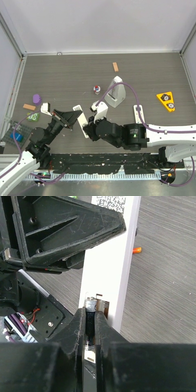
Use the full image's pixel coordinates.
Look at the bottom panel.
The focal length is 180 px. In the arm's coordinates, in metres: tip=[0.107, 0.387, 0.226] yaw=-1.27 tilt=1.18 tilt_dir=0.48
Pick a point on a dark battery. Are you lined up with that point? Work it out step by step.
Dark battery: at (90, 305)
Where the gripper would land if lowered straight down: (134, 329)
Error right in the image ≈ 0.005 m, ignoring height (the point only appears left of the landing spot because of the viewpoint)
Error up in the image ≈ 0.006 m
Image right, in the arm's axes = (cos(yaw), sin(yaw)) = (cos(-1.27), sin(-1.27)) = (0.296, -0.955)
Image up, in the arm's axes = (-sin(yaw), cos(yaw)) = (0.955, 0.296)
Move = error right × image right + error up × image up = 0.005 × (0.296, -0.955) + 0.006 × (0.955, 0.296) = (0.007, -0.003) m
New position = tip + move = (0.107, 0.387) + (0.007, -0.003) = (0.114, 0.384) m
Distance to move = √(0.007² + (-0.003)²) = 0.008 m
Lined up (within 0.02 m)? 0.008 < 0.02, so yes
